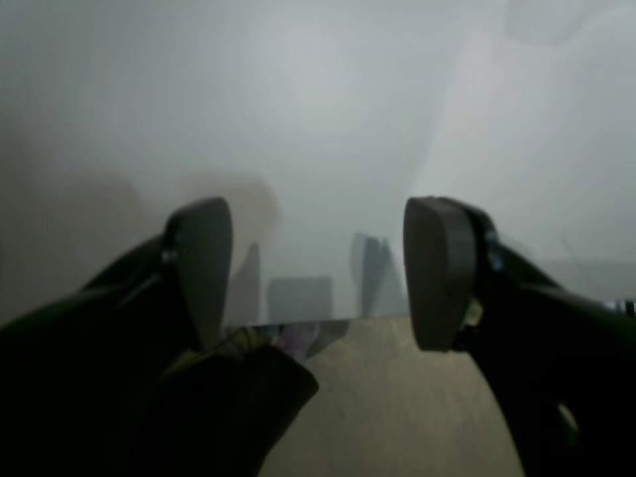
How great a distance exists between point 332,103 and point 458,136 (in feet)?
0.212

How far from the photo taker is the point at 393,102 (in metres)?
0.178

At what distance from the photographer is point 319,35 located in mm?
179

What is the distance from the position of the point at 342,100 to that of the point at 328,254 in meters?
0.081

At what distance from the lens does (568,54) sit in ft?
0.513

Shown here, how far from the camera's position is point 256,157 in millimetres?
201

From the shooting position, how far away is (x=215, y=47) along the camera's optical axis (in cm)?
19.4

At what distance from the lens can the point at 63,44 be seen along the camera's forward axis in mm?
219

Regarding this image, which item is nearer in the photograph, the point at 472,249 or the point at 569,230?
the point at 472,249

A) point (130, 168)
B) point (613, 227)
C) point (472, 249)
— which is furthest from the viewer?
point (130, 168)

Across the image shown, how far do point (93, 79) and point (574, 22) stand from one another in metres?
0.254

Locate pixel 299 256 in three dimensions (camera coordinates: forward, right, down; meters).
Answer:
(0.206, -0.010, 0.010)

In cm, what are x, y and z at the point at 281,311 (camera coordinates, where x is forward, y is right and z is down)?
(21.6, -2.2, 4.4)

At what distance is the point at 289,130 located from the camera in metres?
0.193

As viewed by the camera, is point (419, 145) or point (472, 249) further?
point (419, 145)

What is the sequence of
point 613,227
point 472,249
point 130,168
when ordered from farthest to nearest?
point 130,168, point 613,227, point 472,249

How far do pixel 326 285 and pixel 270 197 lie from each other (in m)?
0.059

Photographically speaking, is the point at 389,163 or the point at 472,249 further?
the point at 389,163

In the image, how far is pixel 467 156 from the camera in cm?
17.4

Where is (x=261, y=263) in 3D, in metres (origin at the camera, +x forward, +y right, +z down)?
(0.213, -0.033, 0.015)

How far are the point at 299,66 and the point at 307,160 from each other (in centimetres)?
4.7

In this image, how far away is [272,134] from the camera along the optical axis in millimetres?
196

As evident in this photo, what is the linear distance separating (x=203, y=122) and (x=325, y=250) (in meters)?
0.099
